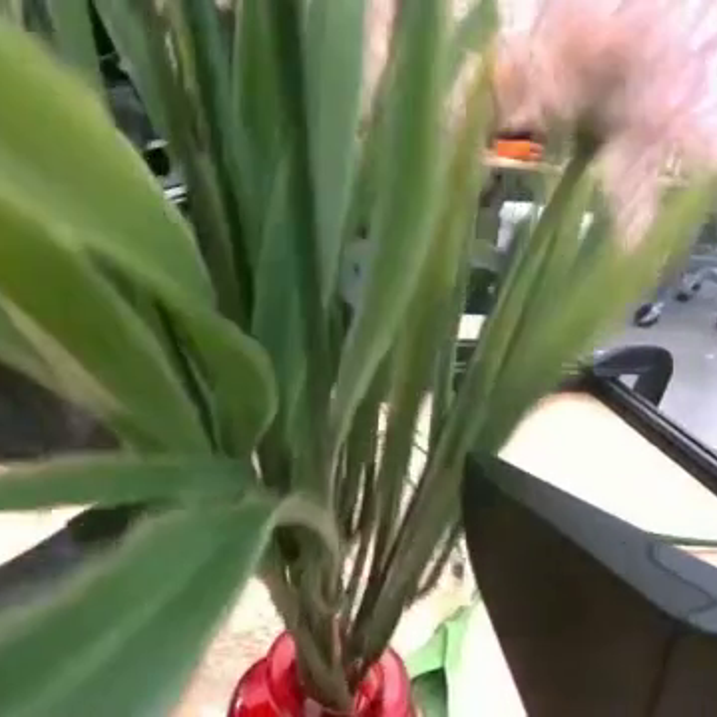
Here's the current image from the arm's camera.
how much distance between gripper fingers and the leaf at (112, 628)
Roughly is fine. 0.06 metres
